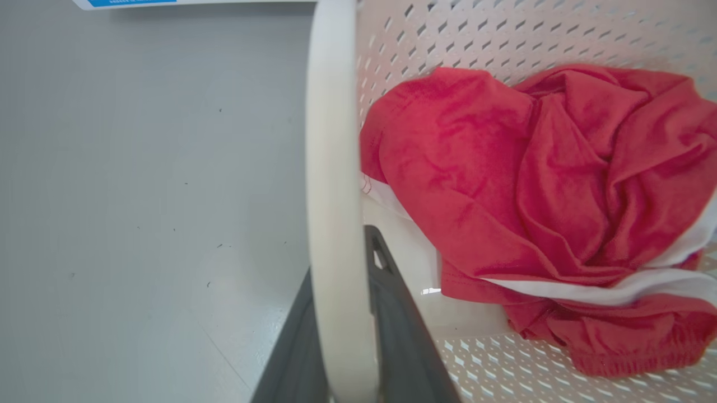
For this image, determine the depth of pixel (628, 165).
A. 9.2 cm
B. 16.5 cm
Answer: B
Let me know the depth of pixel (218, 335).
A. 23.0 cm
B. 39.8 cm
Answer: A
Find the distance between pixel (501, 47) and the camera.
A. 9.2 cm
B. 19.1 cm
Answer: B
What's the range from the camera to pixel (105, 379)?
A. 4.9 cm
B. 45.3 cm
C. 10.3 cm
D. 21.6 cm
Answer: D
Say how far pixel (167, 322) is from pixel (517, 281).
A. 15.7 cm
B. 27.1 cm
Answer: B
